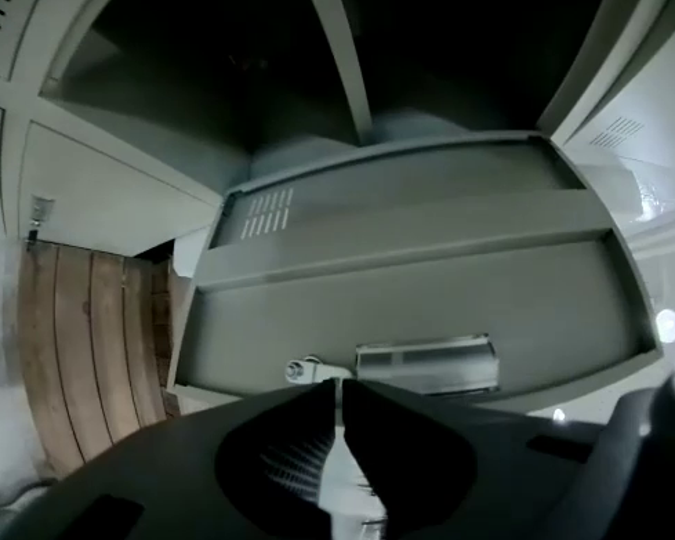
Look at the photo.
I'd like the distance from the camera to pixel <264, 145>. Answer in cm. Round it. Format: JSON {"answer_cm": 34}
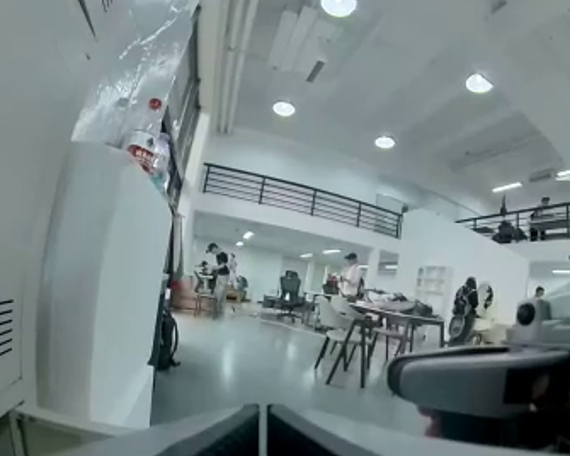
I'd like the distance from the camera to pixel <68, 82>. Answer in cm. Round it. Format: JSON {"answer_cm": 23}
